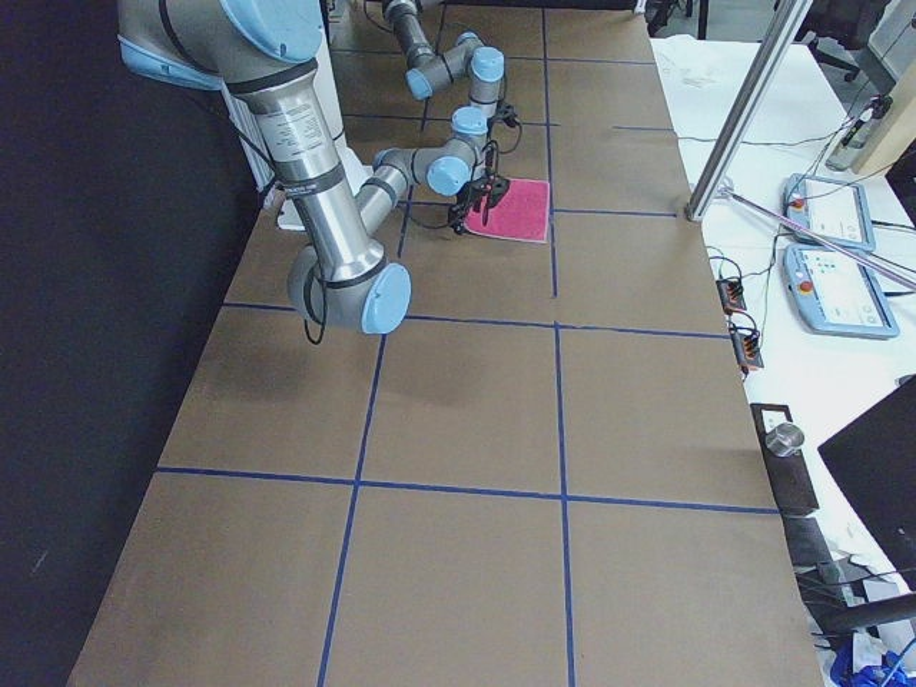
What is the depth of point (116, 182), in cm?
96.7
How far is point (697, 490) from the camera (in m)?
1.01
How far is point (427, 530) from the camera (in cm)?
96.6
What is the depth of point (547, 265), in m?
1.35
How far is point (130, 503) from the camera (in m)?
1.13
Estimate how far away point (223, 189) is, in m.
1.43
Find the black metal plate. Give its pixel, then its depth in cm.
(790, 478), 106.4 cm
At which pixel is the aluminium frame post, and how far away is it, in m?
(786, 22), 1.015 m
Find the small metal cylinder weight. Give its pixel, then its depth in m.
(787, 438), 1.088 m
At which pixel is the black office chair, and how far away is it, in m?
(850, 23), 2.981 m
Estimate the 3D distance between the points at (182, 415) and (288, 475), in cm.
28.1
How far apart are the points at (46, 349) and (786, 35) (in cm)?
145.1
